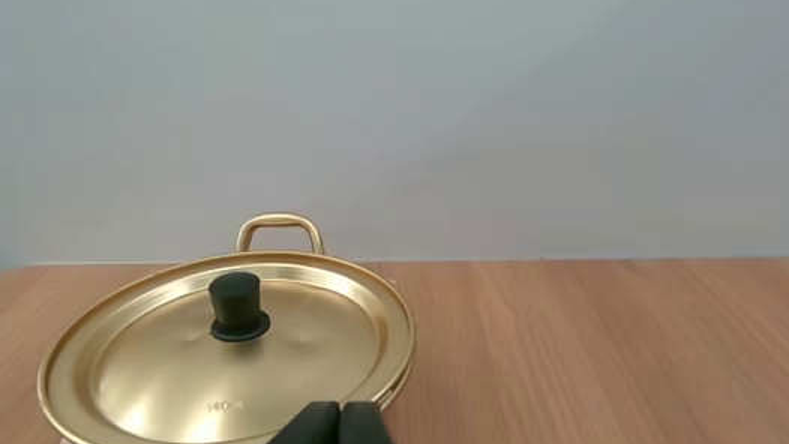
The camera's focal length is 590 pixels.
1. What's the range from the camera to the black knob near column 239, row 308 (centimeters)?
From the lens, the black knob near column 239, row 308 is about 25.8 centimeters away.
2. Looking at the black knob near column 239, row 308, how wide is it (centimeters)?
A gripper closing on the black knob near column 239, row 308 needs an opening of about 2.0 centimeters.
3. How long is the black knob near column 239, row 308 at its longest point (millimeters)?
Measured end to end, the black knob near column 239, row 308 is approximately 32 millimeters.
